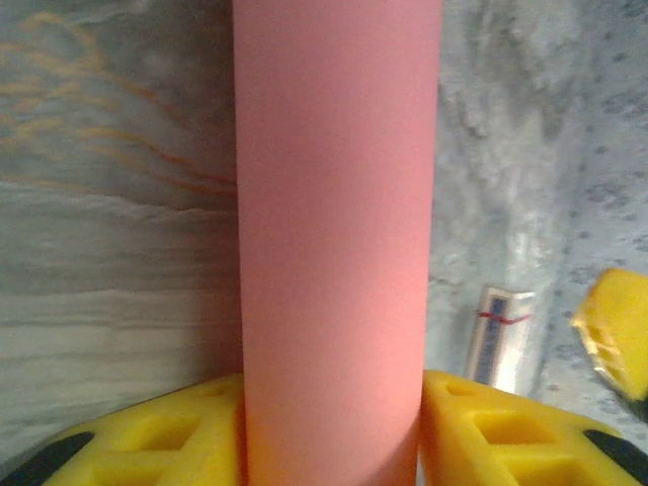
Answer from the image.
[request] please estimate depth for point (x=254, y=224)
Give it in centimetres.
[reply] 6.0cm
[request] Farther one, point (x=543, y=322) or point (x=319, y=375)?
[reply] Point (x=543, y=322)
[request] Where along the depth axis is point (x=145, y=15), counting from the camera, in centimetres?
[reply] 6.5cm
[request] How far away from the viewer does point (x=257, y=246) sit, in centimetres?
[reply] 6.0cm
[request] Depth estimate for point (x=349, y=451), please. Give it in centimetres.
[reply] 6.2cm
[request] What distance separates point (x=250, y=127) from the camera, in centimetres?
[reply] 5.8cm
